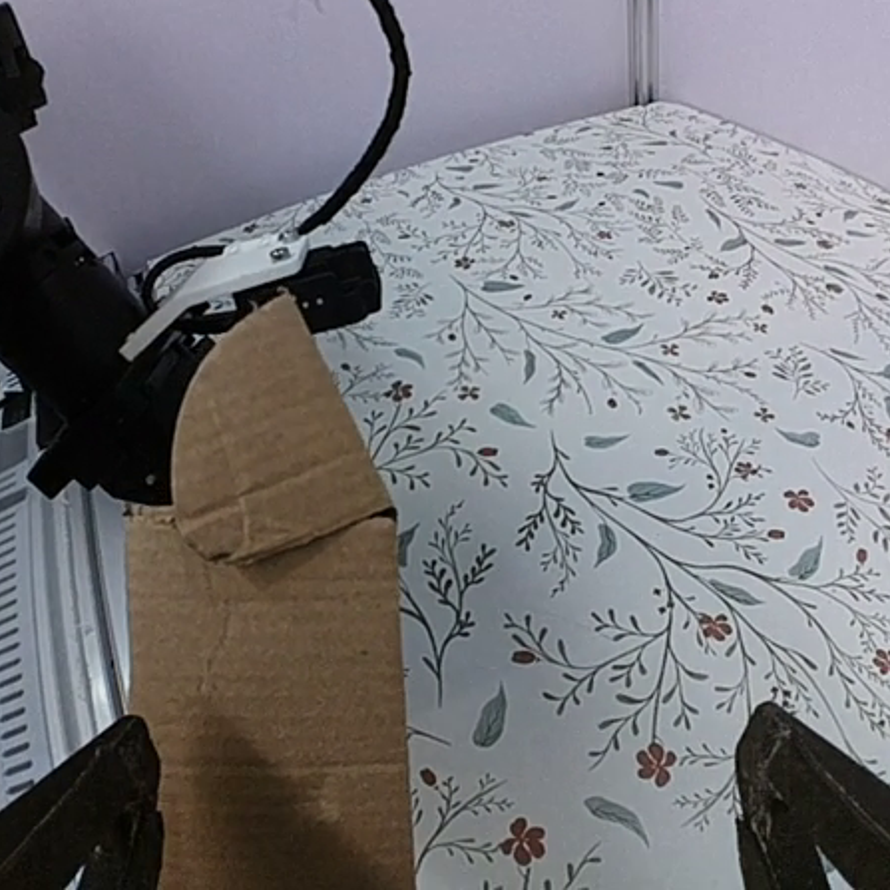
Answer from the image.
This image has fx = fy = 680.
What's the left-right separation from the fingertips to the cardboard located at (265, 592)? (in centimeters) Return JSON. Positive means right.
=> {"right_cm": -3.2}
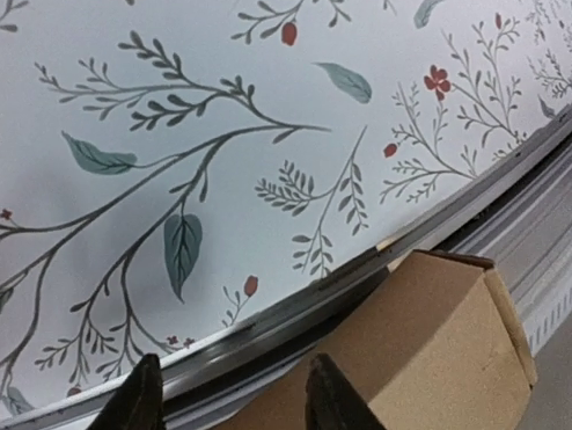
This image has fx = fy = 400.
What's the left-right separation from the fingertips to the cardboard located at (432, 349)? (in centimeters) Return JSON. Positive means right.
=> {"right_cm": 7.1}
